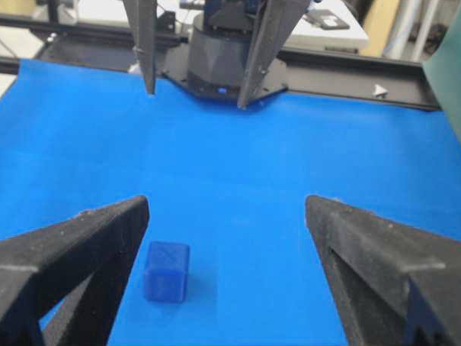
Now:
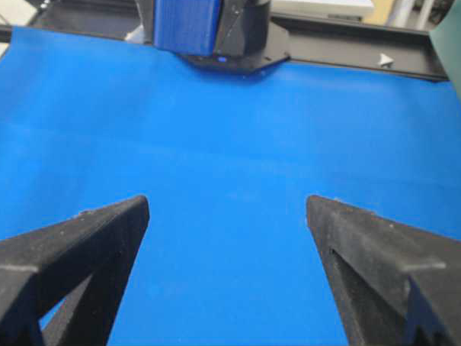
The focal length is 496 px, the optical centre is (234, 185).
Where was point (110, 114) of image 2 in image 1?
[113, 143]
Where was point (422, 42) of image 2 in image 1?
[416, 73]
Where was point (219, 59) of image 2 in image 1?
[219, 90]
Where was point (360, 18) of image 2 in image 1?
[355, 50]
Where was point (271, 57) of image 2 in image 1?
[269, 88]
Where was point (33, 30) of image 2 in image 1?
[40, 62]
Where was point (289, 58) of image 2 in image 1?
[286, 89]
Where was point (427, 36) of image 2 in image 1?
[421, 67]
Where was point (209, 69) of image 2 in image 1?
[209, 100]
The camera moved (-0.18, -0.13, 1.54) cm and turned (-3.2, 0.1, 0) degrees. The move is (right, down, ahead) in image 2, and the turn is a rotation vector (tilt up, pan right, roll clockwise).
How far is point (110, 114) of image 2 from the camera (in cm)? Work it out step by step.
Match in image 1: (113, 143)
Lens distortion: small
Without the rotation = (113, 143) rotated by (3.2, -0.1, 0) degrees = (111, 115)
Disparity in x = 111 - 110 = 1 px, too small to triangulate
Depth by eye: about 61.2 cm
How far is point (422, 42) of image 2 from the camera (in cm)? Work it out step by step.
Match in image 1: (416, 73)
Lens distortion: small
Without the rotation = (416, 73) rotated by (3.2, -0.1, 0) degrees = (418, 44)
Disparity in x = 418 - 422 = -4 px, too small to triangulate
Depth by eye: about 85.5 cm
